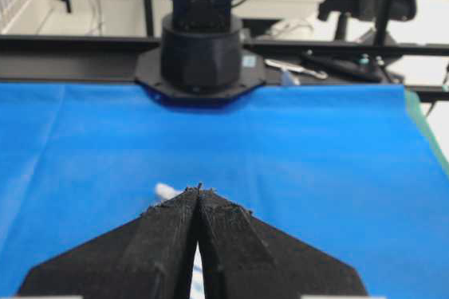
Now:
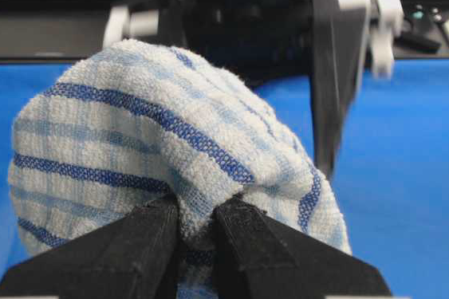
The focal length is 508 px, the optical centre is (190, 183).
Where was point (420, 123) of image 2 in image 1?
[364, 129]
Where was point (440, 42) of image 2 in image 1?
[382, 77]
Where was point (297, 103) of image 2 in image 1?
[264, 114]
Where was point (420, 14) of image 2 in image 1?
[366, 60]
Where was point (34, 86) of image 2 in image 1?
[45, 99]
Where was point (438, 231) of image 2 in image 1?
[377, 196]
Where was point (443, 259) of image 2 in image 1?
[380, 214]
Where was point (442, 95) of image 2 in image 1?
[382, 111]
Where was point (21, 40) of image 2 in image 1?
[33, 69]
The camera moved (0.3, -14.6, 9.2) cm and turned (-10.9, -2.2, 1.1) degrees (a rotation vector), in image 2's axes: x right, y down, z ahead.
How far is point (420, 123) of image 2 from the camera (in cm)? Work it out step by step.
Same point in image 1: (364, 129)
Lens distortion: small
Without the rotation = (364, 129) rotated by (10.9, 2.2, -1.1) degrees = (392, 23)
Disparity in y = 23 − 123 = -100 px
Pixels from centre = 23 − 183 = -160 px
Depth = (focal length × move down − pixels from centre × move ahead) ÷ disparity = (508 × (-14.6) − (-160) × 9.2) ÷ (-100) = (-7416.8 − (-1472)) ÷ (-100) = -5944.8 ÷ (-100) = 59.4 cm
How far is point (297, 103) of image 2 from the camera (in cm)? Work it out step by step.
Same point in image 1: (264, 114)
Lens distortion: small
Without the rotation = (264, 114) rotated by (10.9, 2.2, -1.1) degrees = (286, 9)
Disparity in y = 9 − 103 = -94 px
Pixels from centre = 9 − 183 = -174 px
Depth = (focal length × move down − pixels from centre × move ahead) ÷ disparity = (508 × (-14.6) − (-174) × 9.2) ÷ (-94) = (-7416.8 − (-1600.8)) ÷ (-94) = -5816 ÷ (-94) = 61.9 cm
